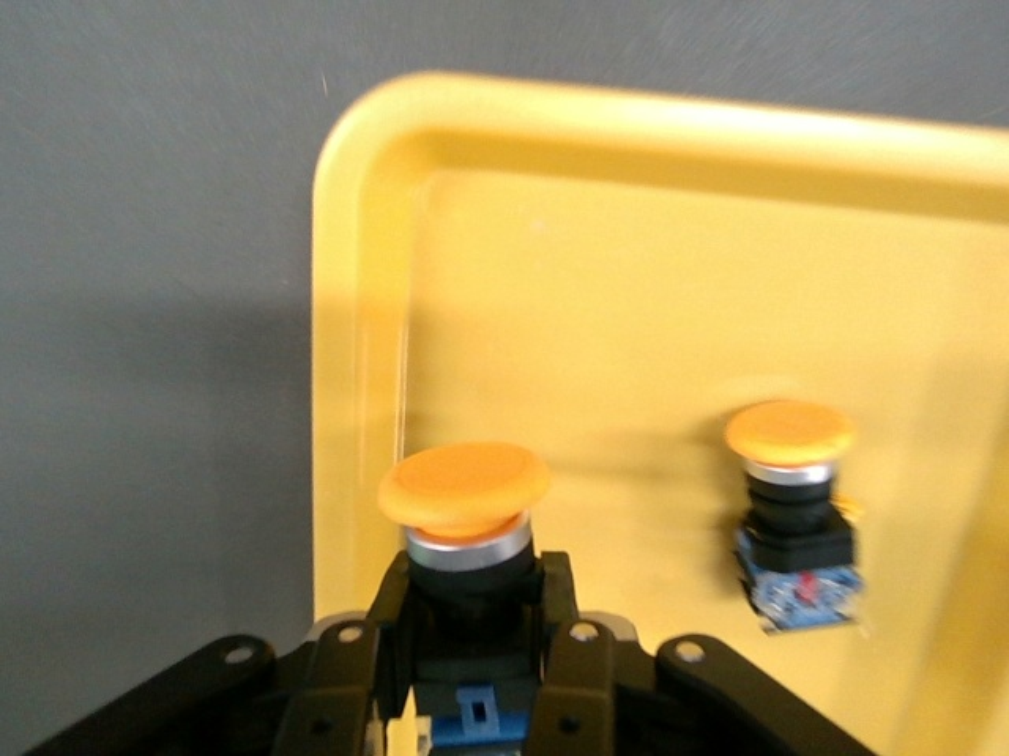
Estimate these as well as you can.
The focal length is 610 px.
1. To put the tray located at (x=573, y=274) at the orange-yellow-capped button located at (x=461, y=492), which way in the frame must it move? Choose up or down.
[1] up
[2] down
[2]
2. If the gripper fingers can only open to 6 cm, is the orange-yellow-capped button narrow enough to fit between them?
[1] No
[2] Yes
[2]
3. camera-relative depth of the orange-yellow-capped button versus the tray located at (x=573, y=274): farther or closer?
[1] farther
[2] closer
[2]
